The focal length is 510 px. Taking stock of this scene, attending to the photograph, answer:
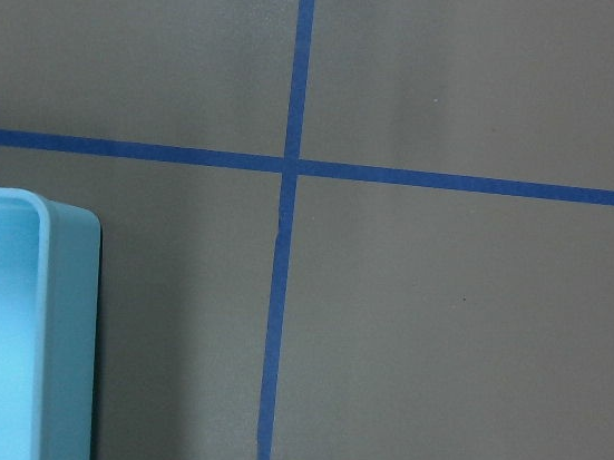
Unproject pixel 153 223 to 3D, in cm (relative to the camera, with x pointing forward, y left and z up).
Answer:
(33.7, 10.1, 0.4)

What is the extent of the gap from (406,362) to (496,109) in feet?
0.603

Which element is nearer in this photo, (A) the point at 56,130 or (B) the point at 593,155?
(A) the point at 56,130

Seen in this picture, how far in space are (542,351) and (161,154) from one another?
0.294 m

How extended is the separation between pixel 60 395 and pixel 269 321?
0.132m

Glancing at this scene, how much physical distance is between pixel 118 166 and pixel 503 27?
27.5cm

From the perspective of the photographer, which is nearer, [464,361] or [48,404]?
[48,404]

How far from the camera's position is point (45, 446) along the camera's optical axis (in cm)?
24.5

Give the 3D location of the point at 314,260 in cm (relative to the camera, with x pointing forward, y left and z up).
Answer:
(34.6, -0.5, -2.0)

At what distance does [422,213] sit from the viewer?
1.149 ft

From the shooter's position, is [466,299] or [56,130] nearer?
[56,130]

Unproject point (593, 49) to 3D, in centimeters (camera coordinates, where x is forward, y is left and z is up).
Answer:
(35.4, -19.9, 12.5)

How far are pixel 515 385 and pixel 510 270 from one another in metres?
0.081

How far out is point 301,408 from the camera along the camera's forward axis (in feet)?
1.148

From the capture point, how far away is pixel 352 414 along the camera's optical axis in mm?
353

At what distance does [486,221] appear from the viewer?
35.4cm

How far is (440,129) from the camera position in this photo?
1.143 ft

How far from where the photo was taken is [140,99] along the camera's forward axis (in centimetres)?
33.2

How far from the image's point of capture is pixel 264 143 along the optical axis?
340 millimetres

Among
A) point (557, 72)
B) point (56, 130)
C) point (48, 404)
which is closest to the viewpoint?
point (48, 404)

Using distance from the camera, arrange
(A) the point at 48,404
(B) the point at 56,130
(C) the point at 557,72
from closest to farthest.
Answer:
(A) the point at 48,404 < (B) the point at 56,130 < (C) the point at 557,72

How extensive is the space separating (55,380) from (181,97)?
0.605 feet

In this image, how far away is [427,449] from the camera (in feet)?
1.174
